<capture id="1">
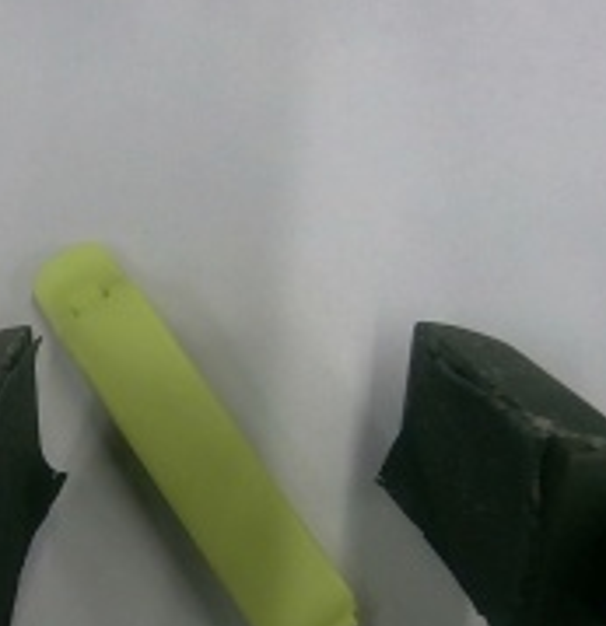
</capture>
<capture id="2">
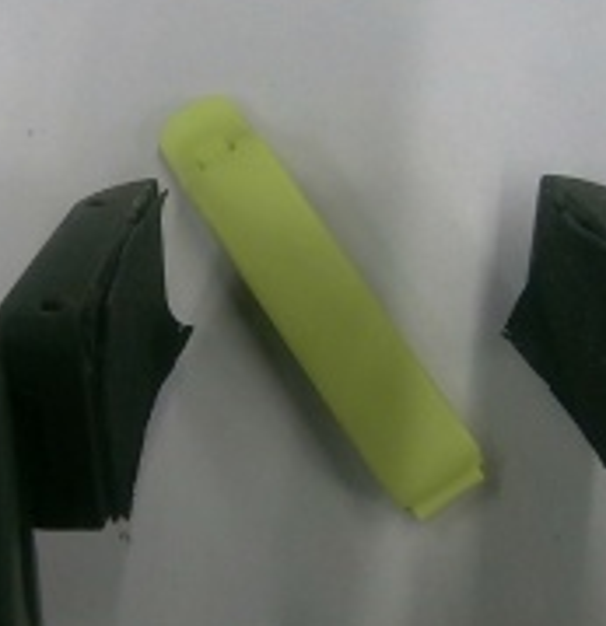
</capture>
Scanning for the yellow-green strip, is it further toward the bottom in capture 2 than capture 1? No.
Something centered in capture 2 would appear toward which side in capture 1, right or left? Left.
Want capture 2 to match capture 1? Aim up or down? Up.
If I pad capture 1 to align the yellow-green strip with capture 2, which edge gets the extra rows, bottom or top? Bottom.
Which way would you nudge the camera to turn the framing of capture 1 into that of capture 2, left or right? Left.
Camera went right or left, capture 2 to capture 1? Right.
